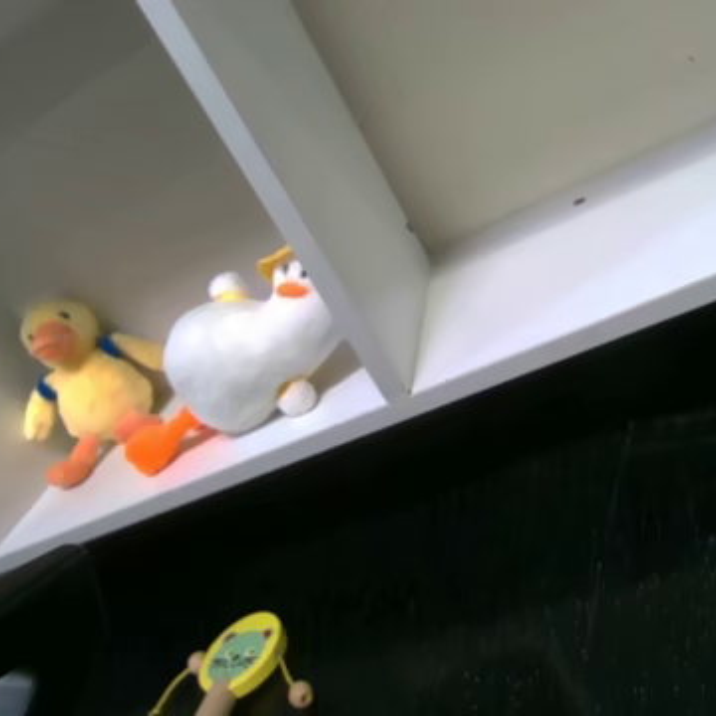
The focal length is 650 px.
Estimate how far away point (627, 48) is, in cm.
42.0
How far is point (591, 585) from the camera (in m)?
0.291
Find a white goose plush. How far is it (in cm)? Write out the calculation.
Position in the image: (247, 347)
Edges: (196, 309), (247, 430)
Span in the image = √((247 − 196)² + (430 − 309)²) = 131 px
Physical span ≈ 7.5 cm
Depth = focal length × physical span / span in the image = 650 × 7.5 / 131 = 37.2 cm
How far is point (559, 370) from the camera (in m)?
0.440
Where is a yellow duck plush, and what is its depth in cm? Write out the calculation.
Position in the image: (92, 388)
Edges: (90, 309), (96, 462)
Span in the image = √((96 − 90)² + (462 − 309)²) = 153 px
Physical span ≈ 11.5 cm
Depth = focal length × physical span / span in the image = 650 × 11.5 / 153 = 48.9 cm
